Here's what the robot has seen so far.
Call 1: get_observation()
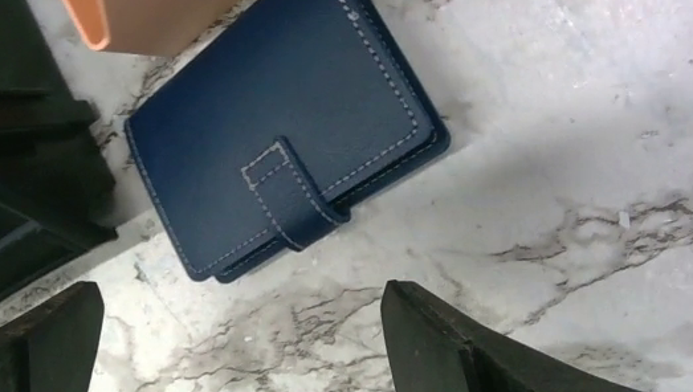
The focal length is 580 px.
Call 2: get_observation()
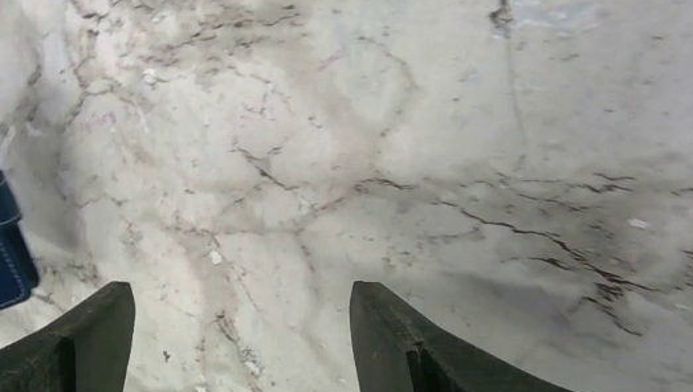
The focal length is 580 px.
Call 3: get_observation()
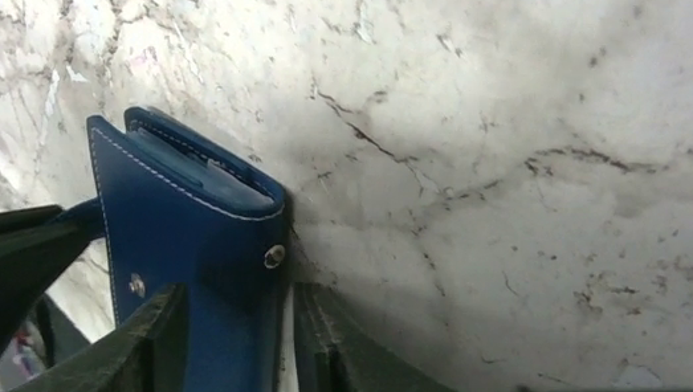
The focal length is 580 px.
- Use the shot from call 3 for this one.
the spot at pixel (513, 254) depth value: 106 millimeters.
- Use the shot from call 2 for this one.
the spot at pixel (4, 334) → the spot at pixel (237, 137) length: 261 millimeters.
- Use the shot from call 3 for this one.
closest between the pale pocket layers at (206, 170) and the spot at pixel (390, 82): The spot at pixel (390, 82).
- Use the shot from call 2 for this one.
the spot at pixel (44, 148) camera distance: 267 millimeters.
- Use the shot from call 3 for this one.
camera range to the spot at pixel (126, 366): 84 millimeters.
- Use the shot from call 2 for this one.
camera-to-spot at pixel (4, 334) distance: 345 millimeters.
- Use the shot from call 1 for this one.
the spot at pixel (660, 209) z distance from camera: 177 millimeters.
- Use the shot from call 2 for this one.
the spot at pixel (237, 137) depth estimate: 198 millimeters.
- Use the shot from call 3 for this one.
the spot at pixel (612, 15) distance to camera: 83 millimeters.
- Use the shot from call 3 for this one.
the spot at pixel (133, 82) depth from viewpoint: 185 millimeters.
